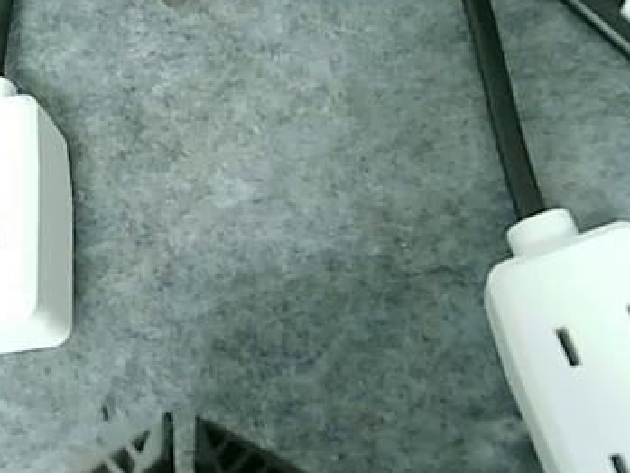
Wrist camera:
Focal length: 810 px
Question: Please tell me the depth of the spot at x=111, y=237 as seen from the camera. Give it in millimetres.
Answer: 170 millimetres

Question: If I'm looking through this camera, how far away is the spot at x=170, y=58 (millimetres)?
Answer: 179 millimetres

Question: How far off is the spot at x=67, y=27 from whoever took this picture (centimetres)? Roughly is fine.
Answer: 18 centimetres

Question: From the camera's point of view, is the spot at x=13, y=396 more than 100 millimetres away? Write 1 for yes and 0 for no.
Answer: 1

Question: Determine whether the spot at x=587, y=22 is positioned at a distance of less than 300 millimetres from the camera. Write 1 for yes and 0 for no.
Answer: 1

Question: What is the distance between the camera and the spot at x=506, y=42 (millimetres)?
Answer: 172 millimetres

